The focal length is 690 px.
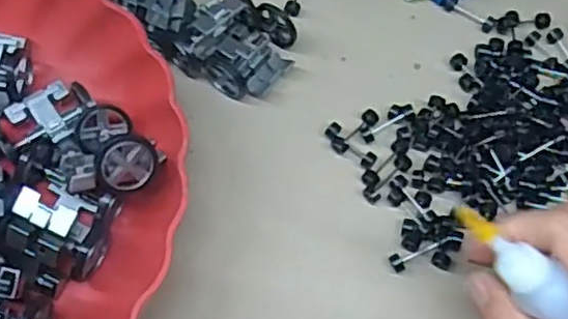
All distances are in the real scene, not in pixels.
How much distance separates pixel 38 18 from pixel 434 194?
0.739 feet

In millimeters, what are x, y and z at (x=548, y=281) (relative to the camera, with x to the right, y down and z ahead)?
(99, 45, 254)

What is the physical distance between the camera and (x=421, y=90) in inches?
14.79

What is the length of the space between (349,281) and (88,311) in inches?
4.84

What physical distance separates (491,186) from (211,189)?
139mm

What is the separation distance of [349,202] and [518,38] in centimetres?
13.9

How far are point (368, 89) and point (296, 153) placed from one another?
0.184 ft

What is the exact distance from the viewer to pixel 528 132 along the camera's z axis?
350 mm

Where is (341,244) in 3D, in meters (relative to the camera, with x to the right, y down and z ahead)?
(0.028, 0.042, 0.336)

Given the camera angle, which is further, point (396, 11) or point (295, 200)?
point (396, 11)

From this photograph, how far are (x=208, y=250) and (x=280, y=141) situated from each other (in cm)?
6.8

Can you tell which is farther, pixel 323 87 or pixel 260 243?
pixel 323 87

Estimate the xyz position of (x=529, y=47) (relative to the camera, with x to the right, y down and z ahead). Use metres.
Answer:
(0.137, -0.063, 0.382)

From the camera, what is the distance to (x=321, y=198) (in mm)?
345

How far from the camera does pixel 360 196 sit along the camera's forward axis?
0.346 metres

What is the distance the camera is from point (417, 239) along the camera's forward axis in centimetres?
33.2

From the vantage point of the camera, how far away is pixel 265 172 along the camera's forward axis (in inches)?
13.77

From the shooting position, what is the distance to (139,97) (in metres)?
0.344

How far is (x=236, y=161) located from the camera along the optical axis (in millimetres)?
351

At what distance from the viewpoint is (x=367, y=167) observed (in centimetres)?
35.1
